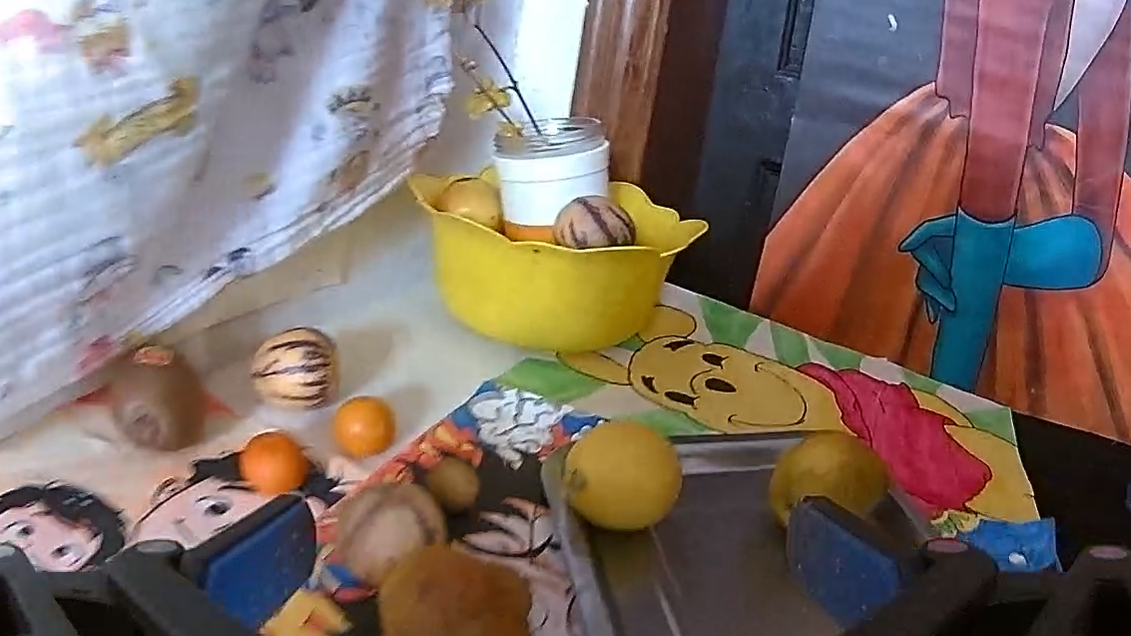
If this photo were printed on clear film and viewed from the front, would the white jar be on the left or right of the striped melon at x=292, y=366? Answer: right
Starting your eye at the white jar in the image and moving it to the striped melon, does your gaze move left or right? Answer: left
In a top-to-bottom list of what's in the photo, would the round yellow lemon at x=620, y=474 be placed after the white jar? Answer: yes
